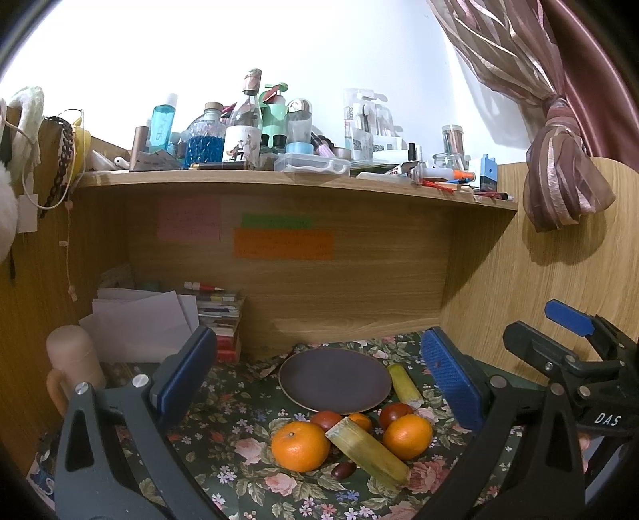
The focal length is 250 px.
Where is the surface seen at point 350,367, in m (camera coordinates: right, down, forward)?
(0.059, 0.208, 0.436)

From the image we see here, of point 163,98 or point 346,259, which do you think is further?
point 346,259

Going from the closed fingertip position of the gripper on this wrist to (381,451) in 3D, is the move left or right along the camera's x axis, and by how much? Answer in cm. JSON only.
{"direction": "right", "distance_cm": 6.7}

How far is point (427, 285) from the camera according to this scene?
58.2cm

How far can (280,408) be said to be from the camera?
322 millimetres

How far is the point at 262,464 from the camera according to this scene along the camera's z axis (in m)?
0.21

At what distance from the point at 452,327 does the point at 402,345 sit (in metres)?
0.14

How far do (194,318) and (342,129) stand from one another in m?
0.48

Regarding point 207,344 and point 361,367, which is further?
point 361,367

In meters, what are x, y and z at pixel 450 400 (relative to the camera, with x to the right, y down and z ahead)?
(0.050, 0.054, 0.072)

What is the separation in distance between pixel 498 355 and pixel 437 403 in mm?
188

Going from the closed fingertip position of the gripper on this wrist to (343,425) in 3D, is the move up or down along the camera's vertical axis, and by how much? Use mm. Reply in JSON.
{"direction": "down", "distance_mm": 146}

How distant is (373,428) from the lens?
283 millimetres

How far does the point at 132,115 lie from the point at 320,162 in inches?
19.84

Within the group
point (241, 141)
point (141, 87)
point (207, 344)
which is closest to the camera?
point (207, 344)

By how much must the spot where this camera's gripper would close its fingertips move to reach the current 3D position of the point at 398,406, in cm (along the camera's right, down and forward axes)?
(11.0, 16.8, 15.1)

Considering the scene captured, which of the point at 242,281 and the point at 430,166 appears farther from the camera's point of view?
the point at 242,281

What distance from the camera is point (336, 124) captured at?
1.594 ft

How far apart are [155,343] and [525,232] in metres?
0.69

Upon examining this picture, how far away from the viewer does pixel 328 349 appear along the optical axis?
19.09 inches

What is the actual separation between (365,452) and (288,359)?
0.854 feet

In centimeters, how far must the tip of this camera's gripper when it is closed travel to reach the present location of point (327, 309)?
41.7

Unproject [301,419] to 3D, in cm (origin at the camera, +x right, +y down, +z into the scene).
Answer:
(-2.6, 23.4, 30.1)

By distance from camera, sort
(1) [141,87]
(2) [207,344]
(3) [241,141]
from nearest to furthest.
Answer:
(2) [207,344] < (3) [241,141] < (1) [141,87]

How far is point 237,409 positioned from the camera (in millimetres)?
307

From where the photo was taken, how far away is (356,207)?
511 millimetres

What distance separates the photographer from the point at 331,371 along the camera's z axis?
42.5 cm
